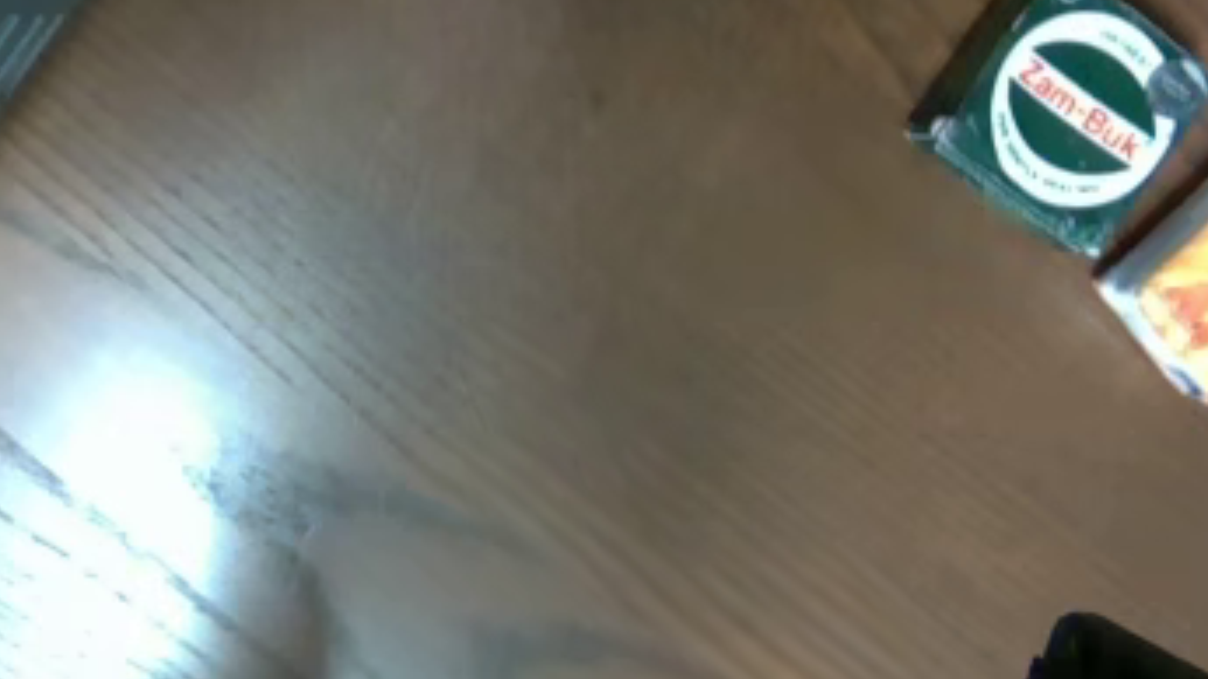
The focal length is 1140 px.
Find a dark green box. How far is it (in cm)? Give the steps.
Location: (1059, 110)
Endpoints: (996, 200), (1132, 9)
Span in pixels = √((1132 - 996)² + (200 - 9)²) = 234 px
Real span ≈ 6.6 cm
Distance = focal length × real span / span in pixels = 1140 × 6.6 / 234 = 32.2 cm
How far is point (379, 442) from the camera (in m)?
0.357
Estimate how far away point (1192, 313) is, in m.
0.334
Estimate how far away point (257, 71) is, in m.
0.339
